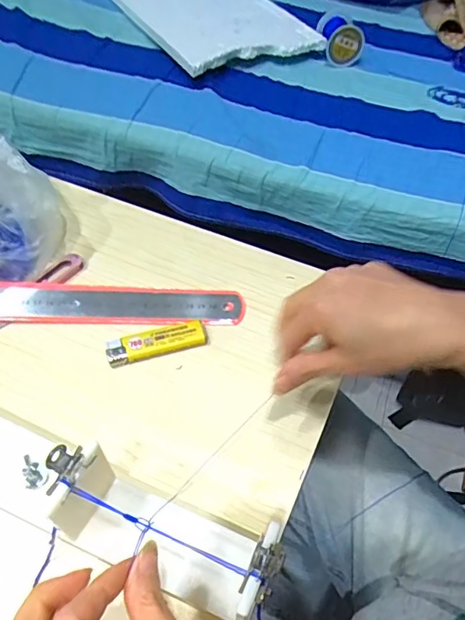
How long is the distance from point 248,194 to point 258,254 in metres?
0.203

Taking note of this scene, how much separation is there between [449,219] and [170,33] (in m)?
0.482

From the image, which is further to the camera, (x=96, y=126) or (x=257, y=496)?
(x=96, y=126)

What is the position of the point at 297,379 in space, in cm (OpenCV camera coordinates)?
(4.4, 4.6, 32.6)

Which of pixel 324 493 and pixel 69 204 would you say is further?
pixel 69 204

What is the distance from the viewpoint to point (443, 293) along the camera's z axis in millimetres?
297

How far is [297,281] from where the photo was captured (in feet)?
1.523

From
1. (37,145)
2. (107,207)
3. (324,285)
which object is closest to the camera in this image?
(324,285)

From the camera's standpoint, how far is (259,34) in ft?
2.475

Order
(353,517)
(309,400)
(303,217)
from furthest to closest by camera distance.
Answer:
1. (303,217)
2. (353,517)
3. (309,400)

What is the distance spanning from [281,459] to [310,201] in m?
0.376

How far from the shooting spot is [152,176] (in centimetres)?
71.3

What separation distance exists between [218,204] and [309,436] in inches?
16.12

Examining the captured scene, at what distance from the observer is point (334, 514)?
1.534 ft

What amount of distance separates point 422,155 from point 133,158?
0.381m

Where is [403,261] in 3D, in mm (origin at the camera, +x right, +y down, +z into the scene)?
(223, -63, 643)

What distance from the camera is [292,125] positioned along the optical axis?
66.6cm

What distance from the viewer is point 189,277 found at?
0.468 m

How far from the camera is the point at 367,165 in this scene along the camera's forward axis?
621 mm

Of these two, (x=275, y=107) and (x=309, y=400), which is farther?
(x=275, y=107)

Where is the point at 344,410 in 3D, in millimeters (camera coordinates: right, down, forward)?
(110, 98, 475)

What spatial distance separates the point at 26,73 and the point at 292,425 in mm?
646

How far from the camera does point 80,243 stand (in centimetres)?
49.1
